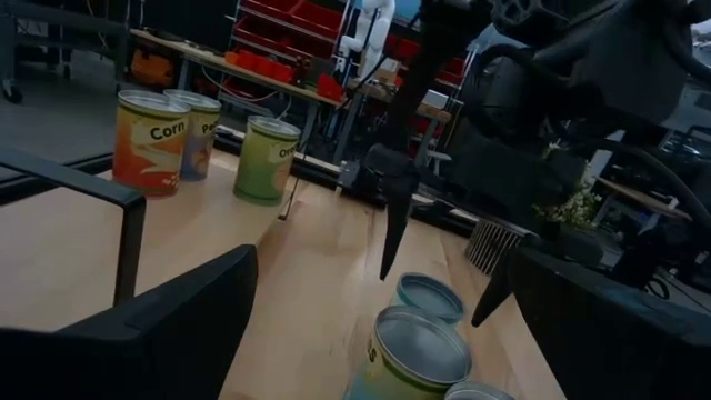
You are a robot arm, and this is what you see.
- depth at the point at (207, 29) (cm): 369.6
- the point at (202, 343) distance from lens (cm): 7.4
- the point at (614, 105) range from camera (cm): 19.5
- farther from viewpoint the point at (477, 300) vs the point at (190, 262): point at (477, 300)
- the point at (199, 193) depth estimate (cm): 44.2
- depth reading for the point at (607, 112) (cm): 20.1
